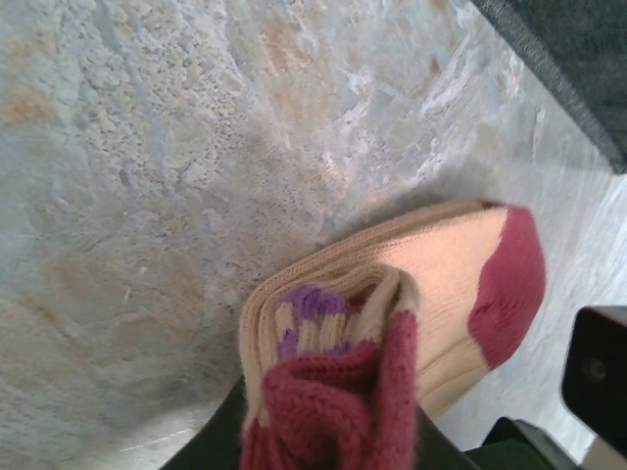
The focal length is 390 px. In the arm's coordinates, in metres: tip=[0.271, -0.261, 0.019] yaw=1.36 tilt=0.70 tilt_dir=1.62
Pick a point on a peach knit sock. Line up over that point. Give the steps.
Peach knit sock: at (395, 317)
Going straight down, the gripper lands at: (285, 344)
Error right in the image: about 0.010 m
Error up in the image: about 0.017 m
Image right, in the arm's axes = (cos(yaw), sin(yaw)) = (cos(1.36), sin(1.36)) = (0.209, 0.978)
Image up, in the arm's axes = (-sin(yaw), cos(yaw)) = (-0.978, 0.209)
Move = error right * image right + error up * image up = 0.010 * (0.209, 0.978) + 0.017 * (-0.978, 0.209) = (-0.015, 0.013) m
Target = tip + move = (0.271, -0.261) + (-0.015, 0.013) = (0.256, -0.248) m
Length of the move = sqrt((-0.015)^2 + 0.013^2) = 0.01985 m
Lined up already (within 0.02 m)? 0.01985 < 0.02, so yes
